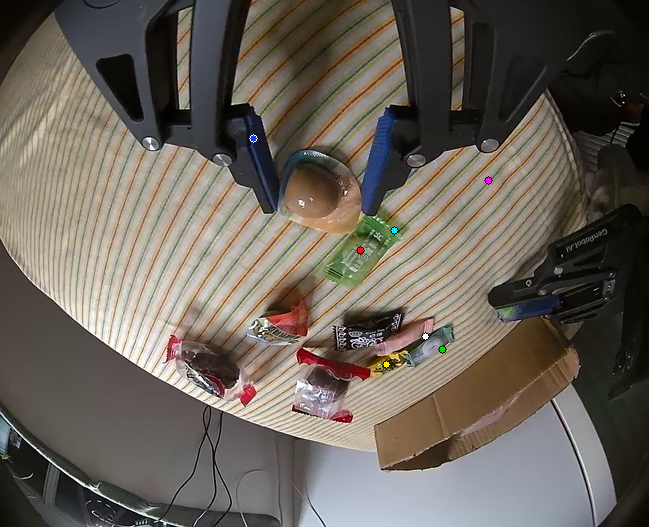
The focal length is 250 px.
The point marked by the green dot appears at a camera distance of 19.6 centimeters.
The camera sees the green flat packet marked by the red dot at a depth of 13.9 centimeters.
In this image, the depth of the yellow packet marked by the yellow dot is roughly 18.8 centimeters.
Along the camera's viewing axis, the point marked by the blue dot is 7.0 centimeters out.
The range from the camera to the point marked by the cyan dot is 13.4 centimeters.
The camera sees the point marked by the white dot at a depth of 18.3 centimeters.
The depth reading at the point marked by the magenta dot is 11.7 centimeters.
